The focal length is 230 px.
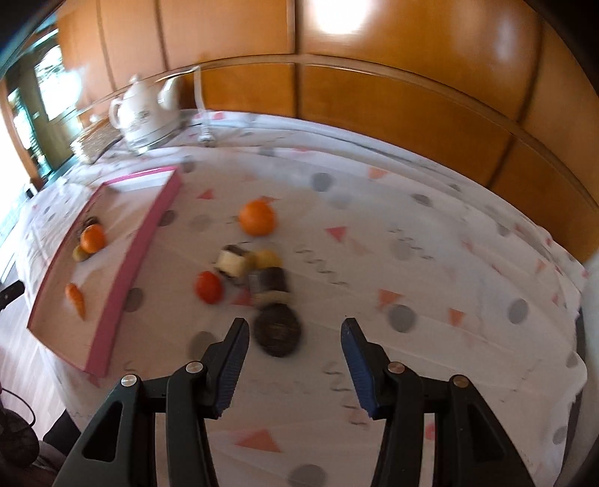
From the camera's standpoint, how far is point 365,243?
25.2 centimetres

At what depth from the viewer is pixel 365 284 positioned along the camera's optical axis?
0.731ft

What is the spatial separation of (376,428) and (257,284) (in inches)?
6.34

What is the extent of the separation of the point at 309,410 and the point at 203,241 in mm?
207

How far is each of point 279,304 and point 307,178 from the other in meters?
0.19

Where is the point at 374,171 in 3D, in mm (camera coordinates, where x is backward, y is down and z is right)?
(-272, -118, 104)

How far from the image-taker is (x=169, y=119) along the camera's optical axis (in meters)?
0.39

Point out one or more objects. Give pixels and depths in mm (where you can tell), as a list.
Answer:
- yellow fruit (268, 259): 215 mm
- pink-rimmed tray (124, 277): 197 mm
- red fruit (209, 287): 197 mm
- dark fruit (278, 330): 177 mm
- carrot (76, 298)

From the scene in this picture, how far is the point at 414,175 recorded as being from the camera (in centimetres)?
30.6

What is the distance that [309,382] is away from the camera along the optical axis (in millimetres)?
171

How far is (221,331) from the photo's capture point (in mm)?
194

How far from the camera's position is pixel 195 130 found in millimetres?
433

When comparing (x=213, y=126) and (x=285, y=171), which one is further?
(x=213, y=126)

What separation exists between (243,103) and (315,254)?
0.39 meters

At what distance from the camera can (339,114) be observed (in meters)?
0.34

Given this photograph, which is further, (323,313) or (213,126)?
(213,126)

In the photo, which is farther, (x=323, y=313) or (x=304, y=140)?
(x=304, y=140)

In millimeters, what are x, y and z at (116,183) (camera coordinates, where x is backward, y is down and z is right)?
(-304, -141, -320)
